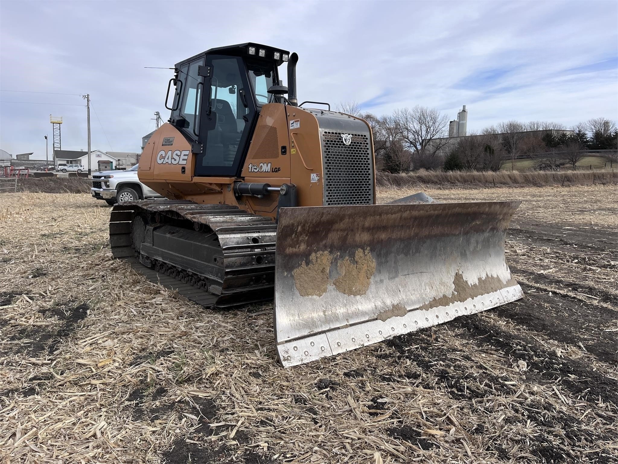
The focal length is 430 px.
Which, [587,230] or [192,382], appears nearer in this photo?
[192,382]

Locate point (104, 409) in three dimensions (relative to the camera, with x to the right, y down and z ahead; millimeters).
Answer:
(-1249, 1081, 2646)

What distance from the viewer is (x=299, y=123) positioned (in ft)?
14.9

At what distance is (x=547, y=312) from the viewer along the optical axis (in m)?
4.33

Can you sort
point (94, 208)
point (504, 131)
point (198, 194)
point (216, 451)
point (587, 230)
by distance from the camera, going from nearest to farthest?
point (216, 451) → point (198, 194) → point (587, 230) → point (94, 208) → point (504, 131)

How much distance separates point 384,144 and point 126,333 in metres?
34.8

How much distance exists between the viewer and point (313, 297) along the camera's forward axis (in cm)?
356

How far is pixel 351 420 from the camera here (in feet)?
8.37

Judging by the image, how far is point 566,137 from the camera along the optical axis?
4578 centimetres

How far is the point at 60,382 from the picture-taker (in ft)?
9.75

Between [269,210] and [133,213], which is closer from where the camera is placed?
[269,210]

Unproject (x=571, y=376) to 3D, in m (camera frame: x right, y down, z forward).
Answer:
(1.85, 1.02, 3.05)

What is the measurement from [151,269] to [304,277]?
3354mm

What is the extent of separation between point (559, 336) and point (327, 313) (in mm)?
2044

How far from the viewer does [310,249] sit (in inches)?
142

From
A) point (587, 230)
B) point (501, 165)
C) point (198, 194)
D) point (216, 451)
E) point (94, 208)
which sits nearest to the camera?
point (216, 451)

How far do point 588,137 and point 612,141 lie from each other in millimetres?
2282

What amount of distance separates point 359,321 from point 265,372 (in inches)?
37.8

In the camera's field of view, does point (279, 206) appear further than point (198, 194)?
No

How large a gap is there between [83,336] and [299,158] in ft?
8.57

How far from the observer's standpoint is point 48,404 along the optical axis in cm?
269

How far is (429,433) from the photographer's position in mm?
2422

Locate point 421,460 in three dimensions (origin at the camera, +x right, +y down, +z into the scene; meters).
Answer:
(0.58, 1.17, 2.22)
